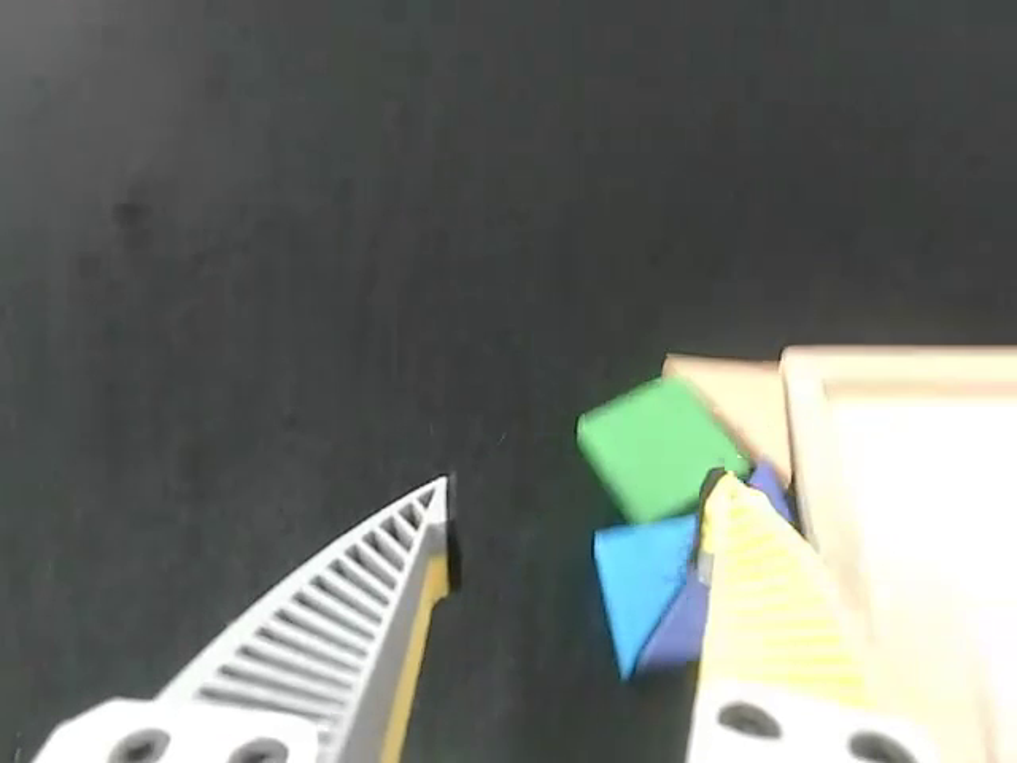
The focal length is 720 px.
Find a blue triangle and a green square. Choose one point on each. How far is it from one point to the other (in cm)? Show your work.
Blue triangle: pixel (641, 560), depth ≈ 18.8 cm
Green square: pixel (652, 444), depth ≈ 20.5 cm
Gap in the image plane ≈ 2.9 cm
Depth gap = 20.5 - 18.8 = 1.7 cm
Distance = √(gap in the image plane² + depth gap²) = √(2.9² + 1.7²) = 3.4 cm
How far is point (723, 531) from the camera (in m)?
0.114
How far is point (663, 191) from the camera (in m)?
0.263
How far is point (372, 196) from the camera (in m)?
0.272
